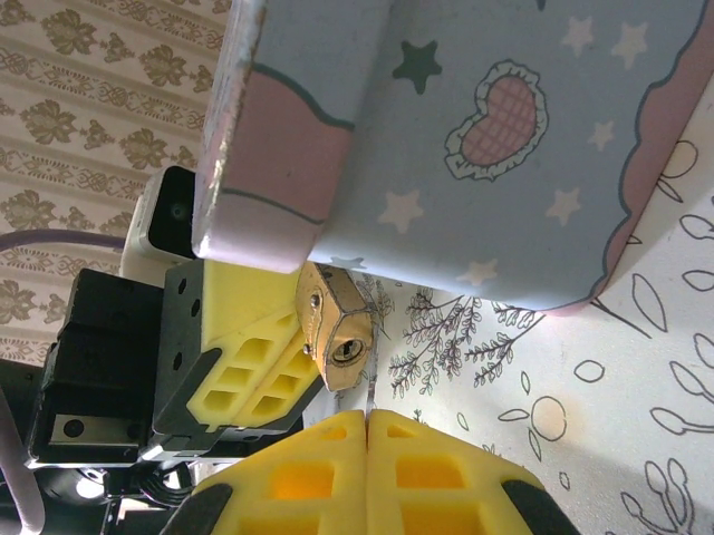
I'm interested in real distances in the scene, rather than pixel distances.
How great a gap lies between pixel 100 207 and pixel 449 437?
0.767m

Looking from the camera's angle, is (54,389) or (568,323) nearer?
(568,323)

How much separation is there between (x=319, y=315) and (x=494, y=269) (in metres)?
0.053

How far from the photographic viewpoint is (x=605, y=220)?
79 millimetres

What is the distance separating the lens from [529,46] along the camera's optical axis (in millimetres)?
65

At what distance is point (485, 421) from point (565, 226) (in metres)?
0.054

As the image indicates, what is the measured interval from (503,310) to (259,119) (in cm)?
7.7

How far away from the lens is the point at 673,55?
0.072 metres

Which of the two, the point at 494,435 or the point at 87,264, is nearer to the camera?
the point at 494,435

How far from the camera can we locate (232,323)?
4.97 inches

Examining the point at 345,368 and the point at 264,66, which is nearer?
the point at 264,66

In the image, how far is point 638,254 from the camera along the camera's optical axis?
79mm

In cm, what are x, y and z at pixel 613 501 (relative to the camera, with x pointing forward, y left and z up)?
(7.5, -4.4, -4.1)

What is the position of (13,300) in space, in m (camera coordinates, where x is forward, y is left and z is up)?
(0.661, 0.532, -0.051)

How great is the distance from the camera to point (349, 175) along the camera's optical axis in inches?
2.48

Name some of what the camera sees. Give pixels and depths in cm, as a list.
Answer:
- keyhole (344, 352): 11.4 cm

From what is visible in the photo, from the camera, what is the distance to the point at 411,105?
6.3 cm

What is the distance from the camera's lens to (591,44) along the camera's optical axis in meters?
0.068
